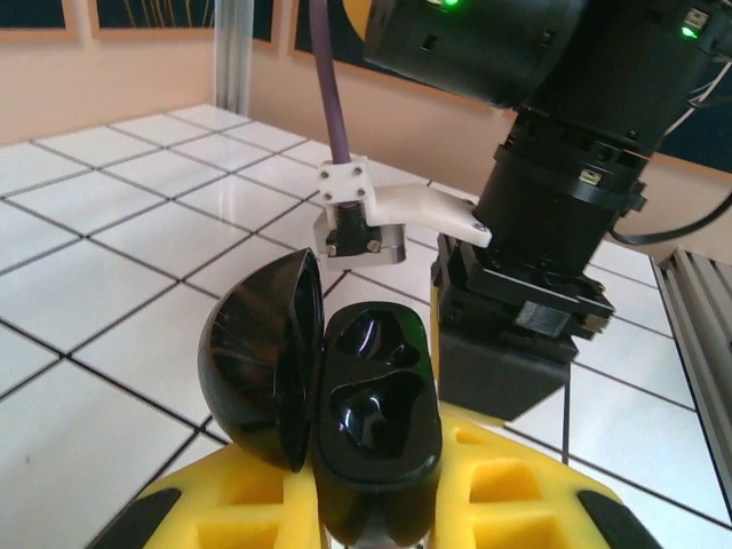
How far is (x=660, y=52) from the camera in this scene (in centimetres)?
15.3

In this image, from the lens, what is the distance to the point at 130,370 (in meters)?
0.27

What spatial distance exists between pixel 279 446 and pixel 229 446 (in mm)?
19

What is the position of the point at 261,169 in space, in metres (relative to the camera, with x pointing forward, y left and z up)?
(0.561, 0.127, 0.133)

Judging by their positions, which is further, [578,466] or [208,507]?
[578,466]

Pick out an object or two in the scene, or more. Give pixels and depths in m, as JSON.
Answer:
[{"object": "open black charging case", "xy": [384, 463], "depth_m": 0.064}]

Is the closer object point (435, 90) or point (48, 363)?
point (48, 363)

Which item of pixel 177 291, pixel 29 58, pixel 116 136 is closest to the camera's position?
pixel 177 291

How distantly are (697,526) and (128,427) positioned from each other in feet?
1.08

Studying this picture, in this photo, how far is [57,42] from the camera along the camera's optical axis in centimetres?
49.3

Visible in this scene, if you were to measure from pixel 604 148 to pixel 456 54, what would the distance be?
0.224 feet

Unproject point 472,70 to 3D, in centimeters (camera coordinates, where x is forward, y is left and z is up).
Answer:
(15.6, -3.8, 7.1)

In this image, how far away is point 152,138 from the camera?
574 mm

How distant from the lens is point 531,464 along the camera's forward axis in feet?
0.23

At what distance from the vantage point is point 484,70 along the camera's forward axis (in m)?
0.15

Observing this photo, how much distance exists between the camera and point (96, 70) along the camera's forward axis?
0.55m

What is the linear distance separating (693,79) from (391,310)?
15.2 cm

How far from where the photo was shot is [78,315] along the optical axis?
30.3cm
